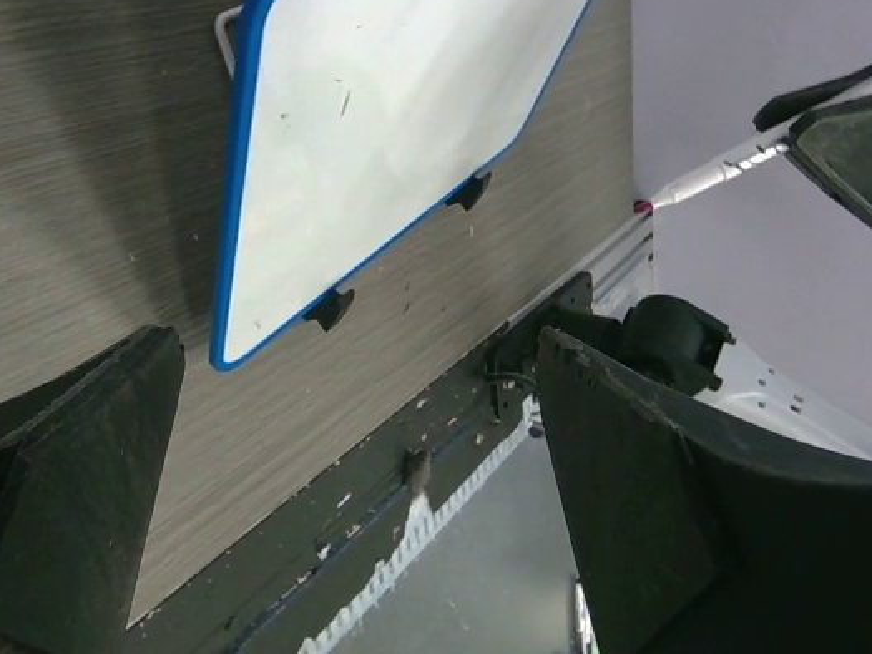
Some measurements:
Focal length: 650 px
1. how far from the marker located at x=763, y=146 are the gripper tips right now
around 19.2 cm
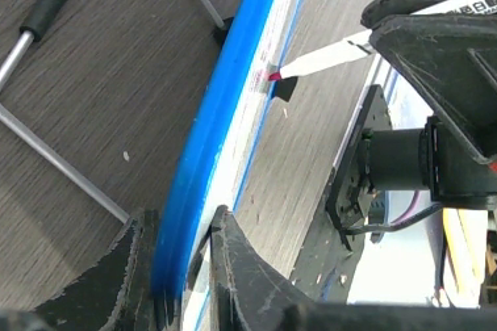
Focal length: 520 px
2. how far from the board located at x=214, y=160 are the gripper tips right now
around 5.4 cm
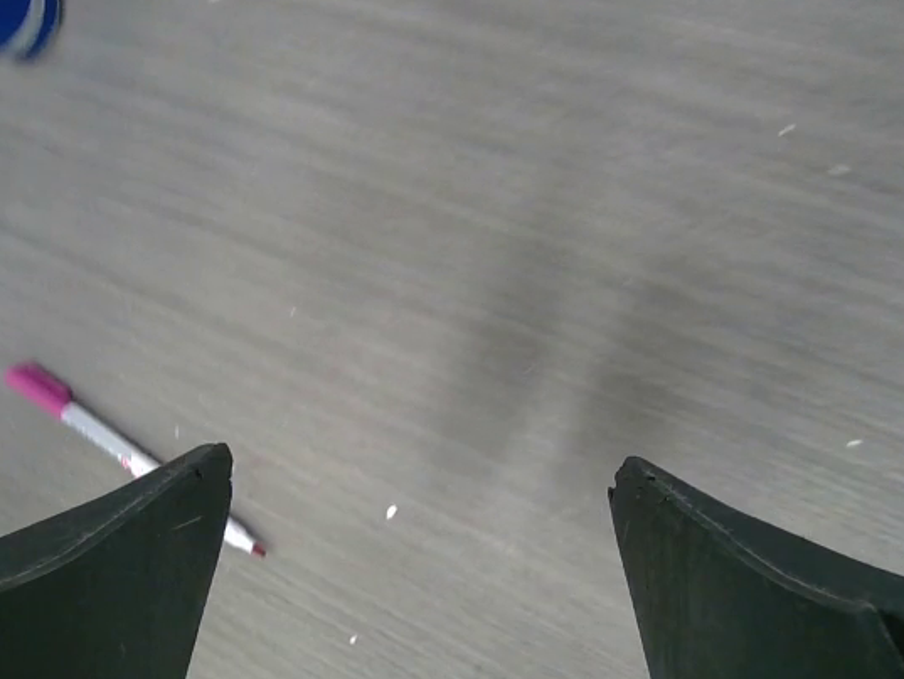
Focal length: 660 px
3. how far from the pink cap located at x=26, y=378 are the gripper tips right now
around 27.6 cm
